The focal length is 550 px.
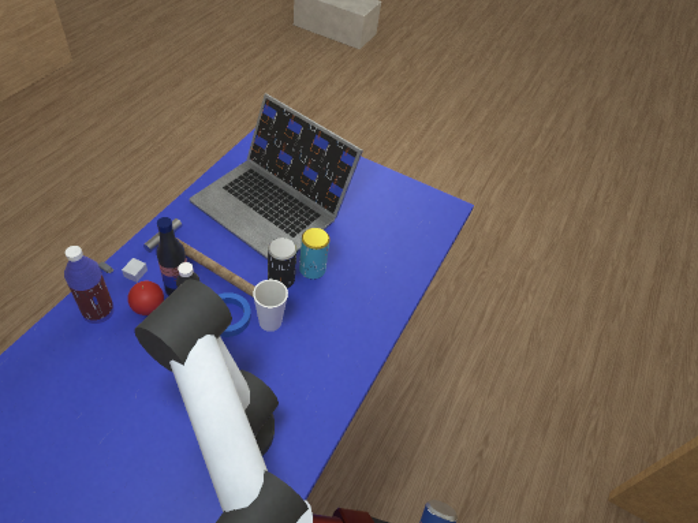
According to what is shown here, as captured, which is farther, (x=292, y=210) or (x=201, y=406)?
(x=292, y=210)

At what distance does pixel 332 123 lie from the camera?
280.9 centimetres

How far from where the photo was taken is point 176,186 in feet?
7.90

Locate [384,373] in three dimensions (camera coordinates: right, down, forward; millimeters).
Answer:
(123, 392, 1952)

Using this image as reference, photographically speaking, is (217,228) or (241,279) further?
(217,228)

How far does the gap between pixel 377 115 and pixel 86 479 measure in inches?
91.29

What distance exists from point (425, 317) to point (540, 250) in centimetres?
65.6

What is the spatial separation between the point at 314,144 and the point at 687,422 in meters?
1.62

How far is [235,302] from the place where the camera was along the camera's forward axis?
1264mm

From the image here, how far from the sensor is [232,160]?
5.186 feet

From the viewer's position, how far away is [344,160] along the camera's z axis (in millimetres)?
1393

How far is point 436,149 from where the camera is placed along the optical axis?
2766mm

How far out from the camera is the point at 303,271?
1328 mm

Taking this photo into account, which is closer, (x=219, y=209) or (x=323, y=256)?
(x=323, y=256)

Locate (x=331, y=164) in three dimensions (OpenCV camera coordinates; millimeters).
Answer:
(-47, -252, 1418)

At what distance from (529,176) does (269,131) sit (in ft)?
5.36

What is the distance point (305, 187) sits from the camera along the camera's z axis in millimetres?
1485
